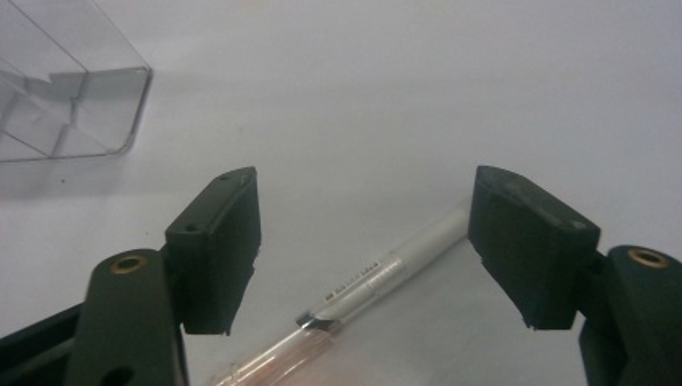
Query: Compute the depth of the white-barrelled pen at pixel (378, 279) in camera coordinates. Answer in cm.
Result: 13.4
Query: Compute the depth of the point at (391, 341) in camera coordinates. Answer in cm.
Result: 12.4
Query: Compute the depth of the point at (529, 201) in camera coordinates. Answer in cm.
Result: 7.7
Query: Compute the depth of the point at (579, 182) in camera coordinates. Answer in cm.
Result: 13.8
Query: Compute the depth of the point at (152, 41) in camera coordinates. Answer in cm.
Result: 21.1
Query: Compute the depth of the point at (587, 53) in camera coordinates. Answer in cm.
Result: 16.2
